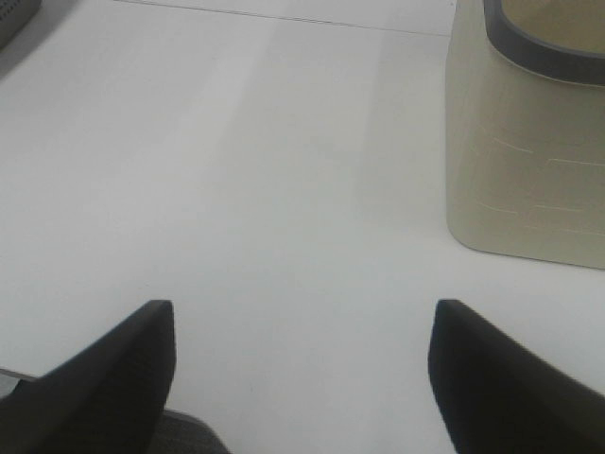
quick check: the beige bin at (526,75) left or right of the tool tip
Answer in JSON.
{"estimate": "right"}
Distance the end effector must still advance to draw level with the beige bin at (526,75)? (Unit: cm) Answer in JSON.
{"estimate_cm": 18.6}
How far is the beige bin at (526,75) from the tool's pointing line, up or down, in the wrist camera image? (Unit: cm) Answer in JSON. Count up as positive.
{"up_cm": 4.7}
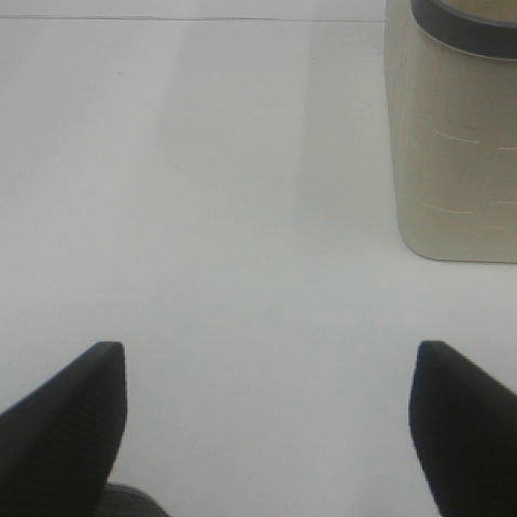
quick check: the beige bin at (501,83) left or right of the tool tip
Answer in JSON.
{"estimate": "right"}
Distance the end effector must still advance to draw level with the beige bin at (501,83)? (Unit: cm) Answer in JSON.
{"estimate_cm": 19.8}
How far is the beige bin at (501,83) from the tool's pointing line, up or down, in the wrist camera image? (Unit: cm) Answer in JSON. Positive means up.
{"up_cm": 4.7}
